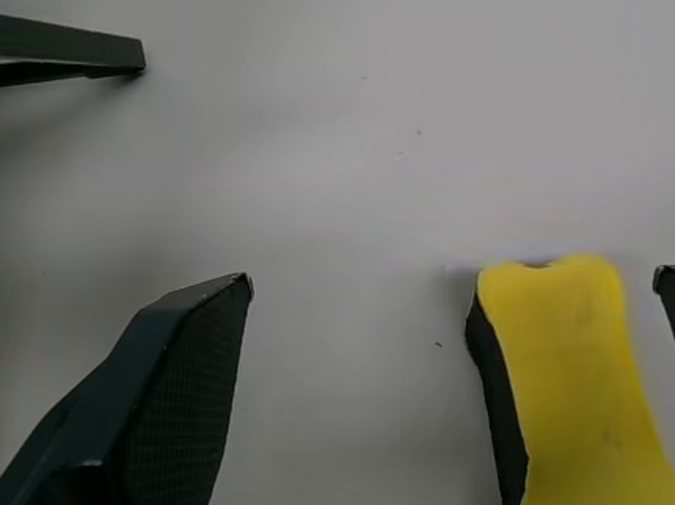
**Estimate the true distance between the spot at pixel (375, 491) and the spot at pixel (551, 261). (Unit: cm)**
7.2 cm

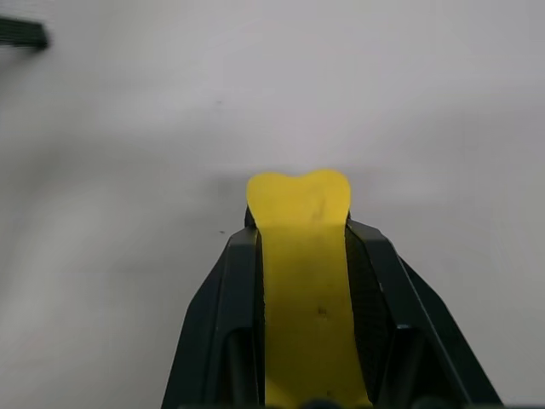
**Estimate the true distance between the spot at pixel (404, 285) and the spot at pixel (388, 383). (Unit: cm)**
1.9 cm

